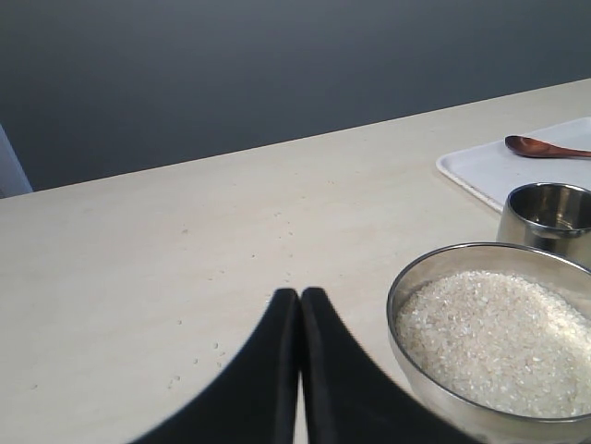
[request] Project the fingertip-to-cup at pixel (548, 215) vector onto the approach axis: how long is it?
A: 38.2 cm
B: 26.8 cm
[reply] B
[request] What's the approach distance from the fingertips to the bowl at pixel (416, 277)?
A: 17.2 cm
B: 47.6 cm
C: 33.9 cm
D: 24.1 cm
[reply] A
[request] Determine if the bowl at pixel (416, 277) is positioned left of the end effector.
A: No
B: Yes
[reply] A
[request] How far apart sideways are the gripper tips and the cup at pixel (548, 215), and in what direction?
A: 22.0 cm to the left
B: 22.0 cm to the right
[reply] B
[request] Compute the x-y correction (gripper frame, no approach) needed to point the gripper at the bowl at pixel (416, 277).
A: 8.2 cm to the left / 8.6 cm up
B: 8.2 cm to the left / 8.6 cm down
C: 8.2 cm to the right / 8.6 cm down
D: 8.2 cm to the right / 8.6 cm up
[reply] C
